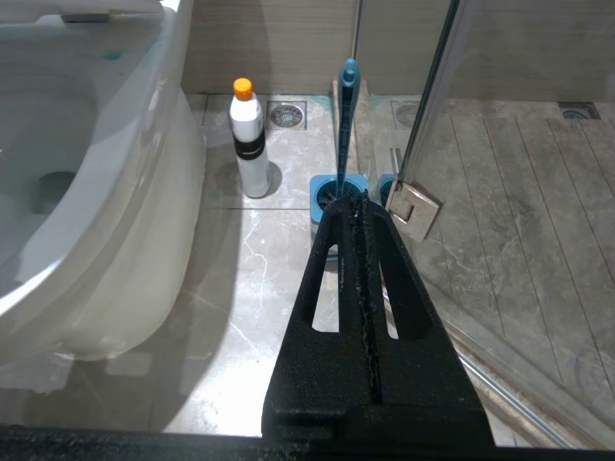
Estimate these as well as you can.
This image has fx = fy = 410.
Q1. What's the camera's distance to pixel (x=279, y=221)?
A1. 80.4 centimeters.

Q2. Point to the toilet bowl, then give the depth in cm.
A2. (x=30, y=191), 60.5 centimeters

